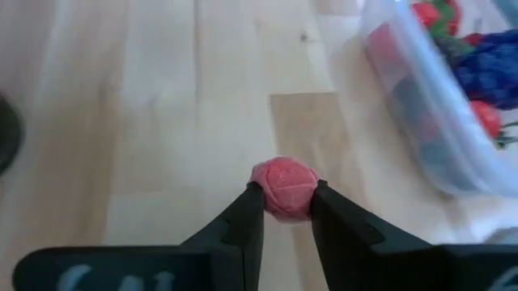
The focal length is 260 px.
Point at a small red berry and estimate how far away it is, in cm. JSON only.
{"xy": [282, 182], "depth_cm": 10.1}
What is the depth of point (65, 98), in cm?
14.6
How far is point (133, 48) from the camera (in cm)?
16.7
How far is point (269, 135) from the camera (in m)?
0.15
